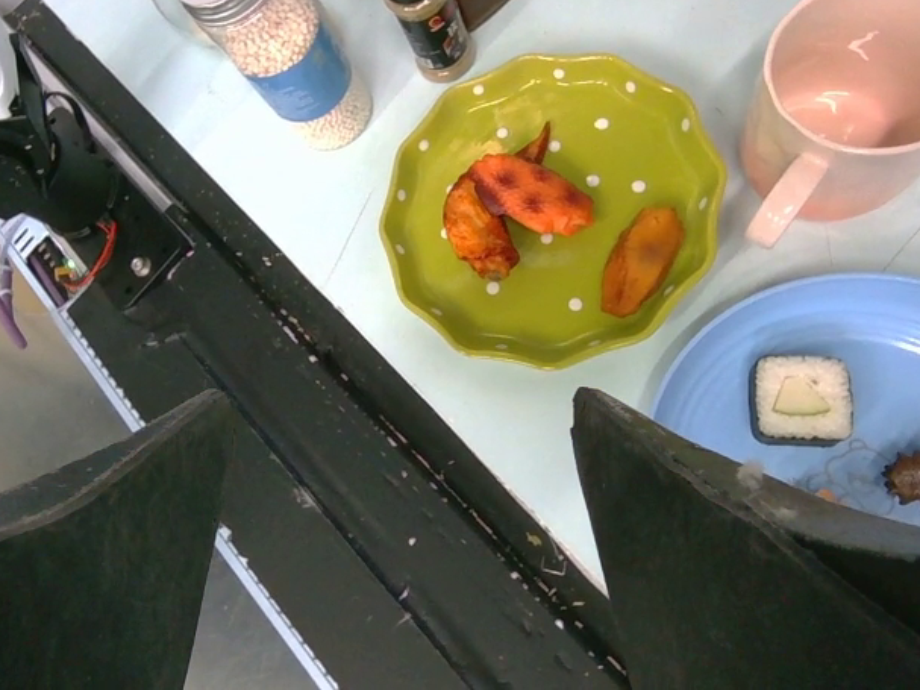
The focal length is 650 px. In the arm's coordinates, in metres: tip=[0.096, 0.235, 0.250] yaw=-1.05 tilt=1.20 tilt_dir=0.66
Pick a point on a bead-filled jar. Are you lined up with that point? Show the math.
Bead-filled jar: at (249, 0)
Spot straight below the gripper: (547, 472)
Gap right in the picture ≈ -0.113 m
Gap up in the picture ≈ 0.225 m
Picture right, in the arm's axes = (cos(yaw), sin(yaw)) = (cos(-1.05), sin(-1.05)) = (0.498, -0.867)
Picture up, in the arm's axes = (-sin(yaw), cos(yaw)) = (0.867, 0.498)
Move = gap right * picture right + gap up * picture up = -0.113 * (0.498, -0.867) + 0.225 * (0.867, 0.498) = (0.139, 0.210) m
Goal = tip + move = (0.096, 0.235) + (0.139, 0.210) = (0.235, 0.445) m
Length of the move = sqrt(0.139^2 + 0.210^2) = 0.252 m
Lined up (within 0.02 m)? 0.252 >= 0.02, so no
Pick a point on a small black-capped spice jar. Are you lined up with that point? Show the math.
Small black-capped spice jar: at (440, 67)
Spot straight below the gripper: (547, 472)
Gap right in the picture ≈ -0.049 m
Gap up in the picture ≈ 0.259 m
Picture right, in the arm's axes = (cos(yaw), sin(yaw)) = (cos(-1.05), sin(-1.05)) = (0.498, -0.867)
Picture up, in the arm's axes = (-sin(yaw), cos(yaw)) = (0.867, 0.498)
Move = gap right * picture right + gap up * picture up = -0.049 * (0.498, -0.867) + 0.259 * (0.867, 0.498) = (0.200, 0.171) m
Goal = tip + move = (0.096, 0.235) + (0.200, 0.171) = (0.296, 0.406) m
Length of the move = sqrt(0.200^2 + 0.171^2) = 0.263 m
Lined up (within 0.02 m)? 0.263 >= 0.02, so no
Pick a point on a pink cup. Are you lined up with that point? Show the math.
Pink cup: at (887, 46)
Spot straight below the gripper: (547, 472)
Gap right in the picture ≈ 0.181 m
Gap up in the picture ≈ 0.190 m
Picture right, in the arm's axes = (cos(yaw), sin(yaw)) = (cos(-1.05), sin(-1.05)) = (0.498, -0.867)
Picture up, in the arm's axes = (-sin(yaw), cos(yaw)) = (0.867, 0.498)
Move = gap right * picture right + gap up * picture up = 0.181 * (0.498, -0.867) + 0.190 * (0.867, 0.498) = (0.255, -0.062) m
Goal = tip + move = (0.096, 0.235) + (0.255, -0.062) = (0.351, 0.173) m
Length of the move = sqrt(0.255^2 + (-0.062)^2) = 0.262 m
Lined up (within 0.02 m)? 0.262 >= 0.02, so no
